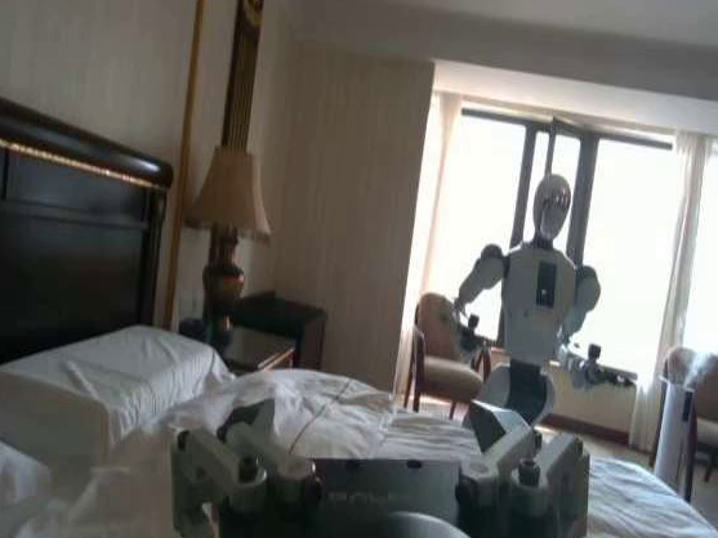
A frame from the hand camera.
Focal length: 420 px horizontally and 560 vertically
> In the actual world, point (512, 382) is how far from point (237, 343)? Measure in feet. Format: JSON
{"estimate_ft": 4.3}
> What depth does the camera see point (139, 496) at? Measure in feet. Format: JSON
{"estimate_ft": 2.5}
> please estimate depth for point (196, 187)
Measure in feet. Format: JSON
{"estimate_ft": 7.2}
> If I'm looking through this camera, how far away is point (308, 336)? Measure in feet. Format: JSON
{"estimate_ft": 9.6}
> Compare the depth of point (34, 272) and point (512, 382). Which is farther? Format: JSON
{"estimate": "point (512, 382)"}
